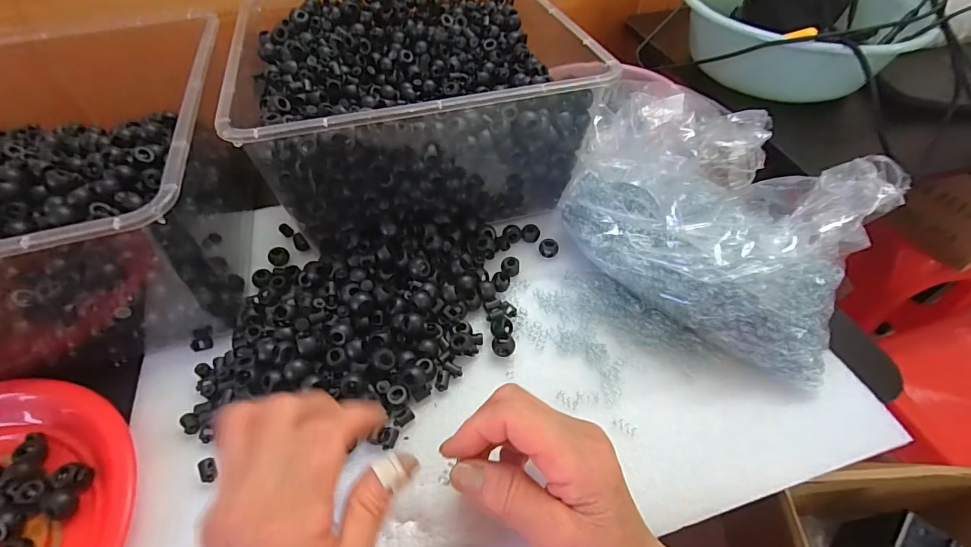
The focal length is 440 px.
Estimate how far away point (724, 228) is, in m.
0.29
